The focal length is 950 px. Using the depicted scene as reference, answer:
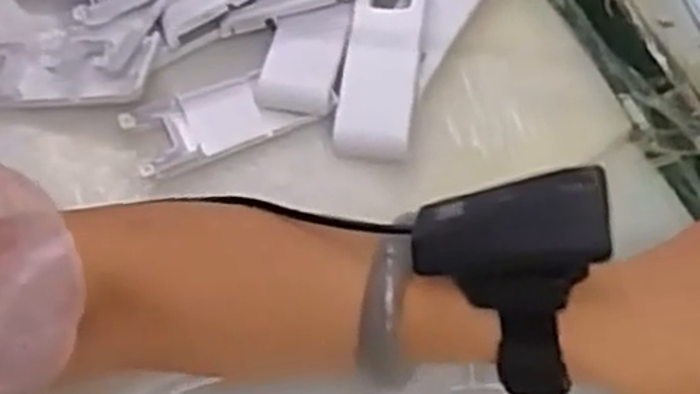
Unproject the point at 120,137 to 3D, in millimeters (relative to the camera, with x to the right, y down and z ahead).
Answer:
(-118, -31, 487)

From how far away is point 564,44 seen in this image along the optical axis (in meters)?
0.514

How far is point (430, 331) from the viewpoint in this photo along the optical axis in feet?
1.203

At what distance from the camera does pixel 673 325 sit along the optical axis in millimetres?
368

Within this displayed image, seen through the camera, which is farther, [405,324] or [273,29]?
[273,29]

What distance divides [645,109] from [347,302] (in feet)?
0.755

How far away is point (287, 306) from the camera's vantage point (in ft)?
1.218

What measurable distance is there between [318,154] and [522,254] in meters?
0.175

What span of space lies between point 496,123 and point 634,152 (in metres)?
0.072

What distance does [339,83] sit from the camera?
0.486m

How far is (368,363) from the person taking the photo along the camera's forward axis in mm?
378

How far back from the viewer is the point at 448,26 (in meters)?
0.502

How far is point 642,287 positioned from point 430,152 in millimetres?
146

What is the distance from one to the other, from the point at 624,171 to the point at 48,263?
0.950 feet

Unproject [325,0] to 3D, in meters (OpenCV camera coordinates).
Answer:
(-0.013, -0.103, 0.498)

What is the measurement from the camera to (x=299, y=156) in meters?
0.485

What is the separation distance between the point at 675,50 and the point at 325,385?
0.271 meters

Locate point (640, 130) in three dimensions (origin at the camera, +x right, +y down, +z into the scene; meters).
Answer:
(0.151, -0.035, 0.497)

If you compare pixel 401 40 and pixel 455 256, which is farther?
pixel 401 40

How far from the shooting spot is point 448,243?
1.114 feet
